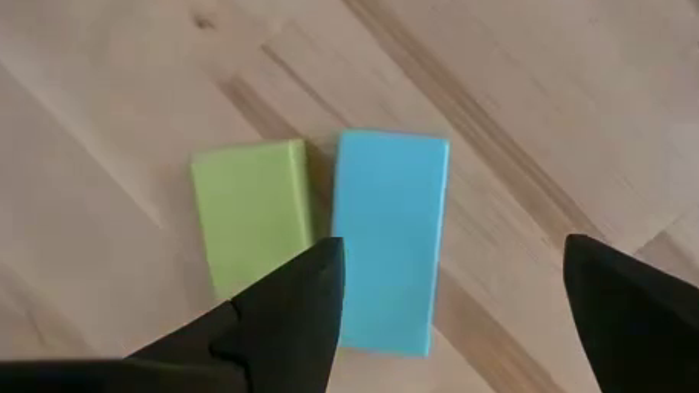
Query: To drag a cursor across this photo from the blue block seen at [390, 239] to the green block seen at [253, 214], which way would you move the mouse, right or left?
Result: Left
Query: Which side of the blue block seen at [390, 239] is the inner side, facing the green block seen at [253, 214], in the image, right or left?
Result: Left
